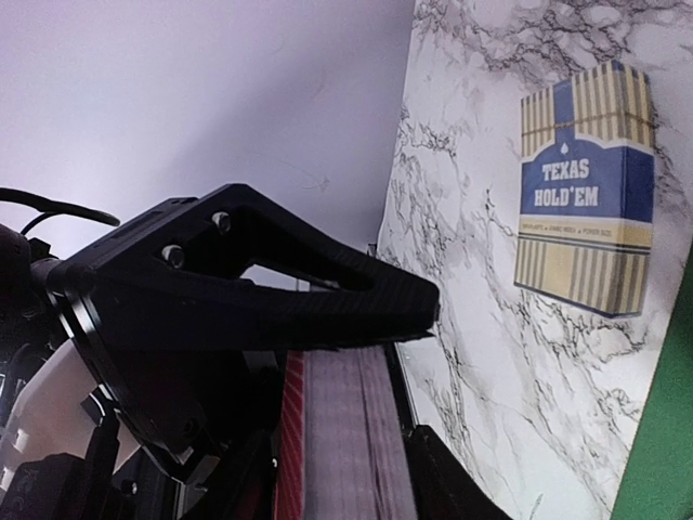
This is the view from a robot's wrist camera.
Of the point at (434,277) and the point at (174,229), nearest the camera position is the point at (174,229).
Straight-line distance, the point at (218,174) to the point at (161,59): 186 millimetres.
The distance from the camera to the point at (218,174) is 512 millimetres.
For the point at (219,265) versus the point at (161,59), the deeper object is the point at (161,59).
